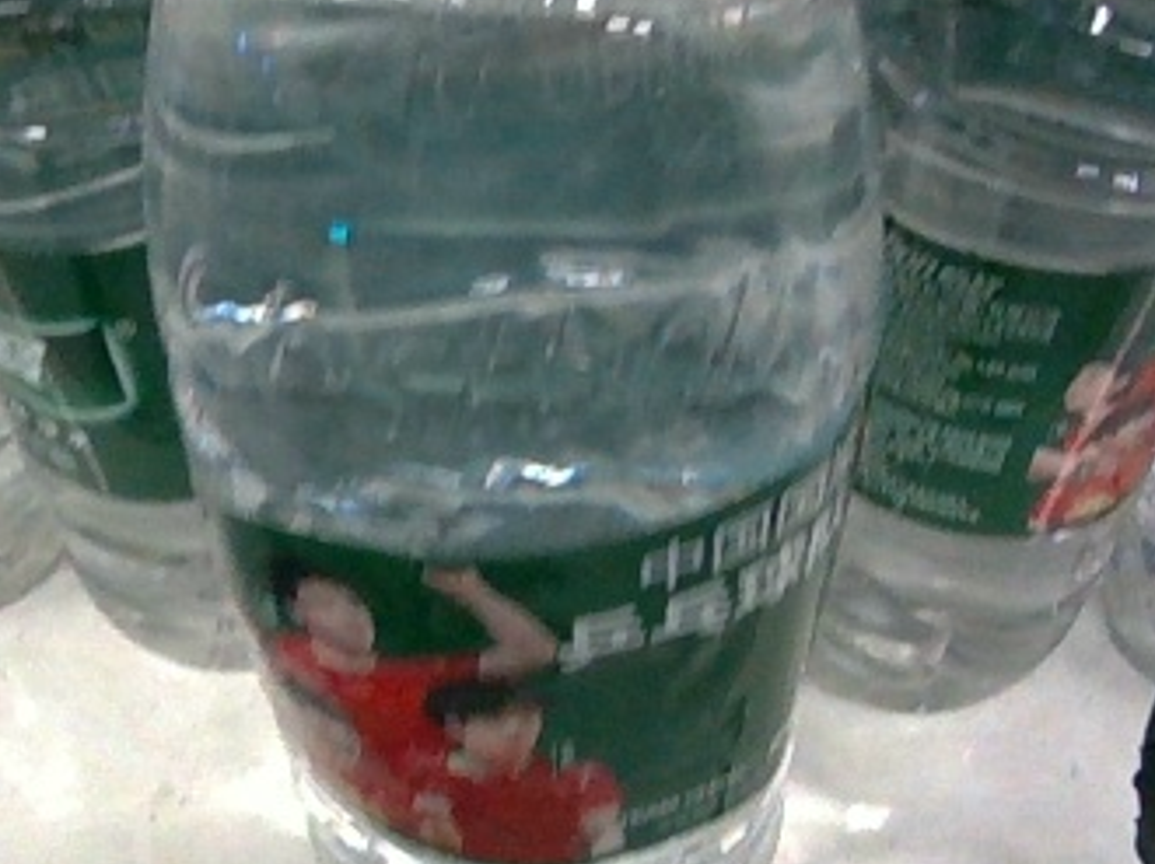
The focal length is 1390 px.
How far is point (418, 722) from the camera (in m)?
0.119
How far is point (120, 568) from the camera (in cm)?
24.6
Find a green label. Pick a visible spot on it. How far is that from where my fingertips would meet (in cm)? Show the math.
Where the fingertips would meet: at (543, 734), depth ~ 10.1 cm
Green label: at (533, 708), depth ~ 11.5 cm
Ahead = object depth - fingertip depth = 11.5 - 10.1 = 1.4 cm
Right of the fingertips ~ 0.0 cm
Down from the fingertips ~ 0.1 cm
Total distance = sqrt(ahead**2 + right**2 + down**2) = sqrt(1.4**2 + 0.0**2 + 0.1**2) = 1.4 cm
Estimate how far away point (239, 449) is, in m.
0.107
